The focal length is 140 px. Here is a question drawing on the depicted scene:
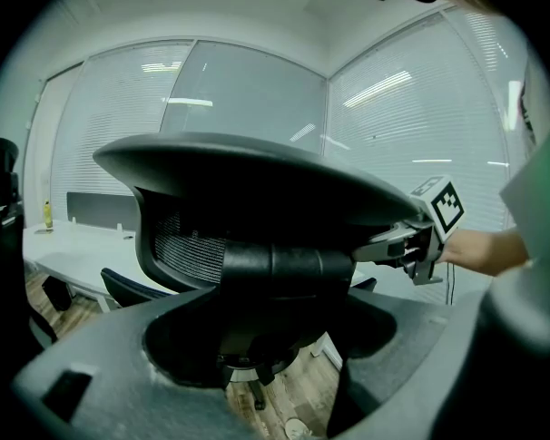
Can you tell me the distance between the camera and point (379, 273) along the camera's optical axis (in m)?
0.602

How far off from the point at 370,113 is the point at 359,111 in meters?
0.107

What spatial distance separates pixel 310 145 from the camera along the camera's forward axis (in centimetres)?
105.9

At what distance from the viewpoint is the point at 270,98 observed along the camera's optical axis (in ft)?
2.846

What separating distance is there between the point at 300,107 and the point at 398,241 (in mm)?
1287

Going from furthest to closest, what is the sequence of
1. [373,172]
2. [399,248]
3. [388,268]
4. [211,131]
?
[211,131], [373,172], [388,268], [399,248]

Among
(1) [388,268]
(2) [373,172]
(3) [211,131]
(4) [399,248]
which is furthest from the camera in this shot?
(3) [211,131]

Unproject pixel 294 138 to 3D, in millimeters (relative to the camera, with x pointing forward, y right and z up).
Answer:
(1001, 157, 657)

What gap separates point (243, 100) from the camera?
80.9 cm

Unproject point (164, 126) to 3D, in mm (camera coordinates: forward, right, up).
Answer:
(666, -741, 634)

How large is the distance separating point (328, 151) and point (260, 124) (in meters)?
0.584

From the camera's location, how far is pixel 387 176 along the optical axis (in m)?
0.600

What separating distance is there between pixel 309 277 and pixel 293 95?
138.5 cm

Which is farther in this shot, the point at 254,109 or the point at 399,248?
the point at 254,109

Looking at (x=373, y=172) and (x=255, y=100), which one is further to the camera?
(x=255, y=100)

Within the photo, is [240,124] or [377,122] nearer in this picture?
[377,122]

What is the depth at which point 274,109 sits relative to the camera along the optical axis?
899 millimetres

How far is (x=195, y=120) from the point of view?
73.5cm

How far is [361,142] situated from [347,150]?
0.414ft

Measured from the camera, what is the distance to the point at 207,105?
736 mm

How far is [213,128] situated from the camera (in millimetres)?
792

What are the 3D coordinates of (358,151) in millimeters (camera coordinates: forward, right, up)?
(762, 548, 447)

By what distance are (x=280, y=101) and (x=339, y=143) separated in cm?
58.2
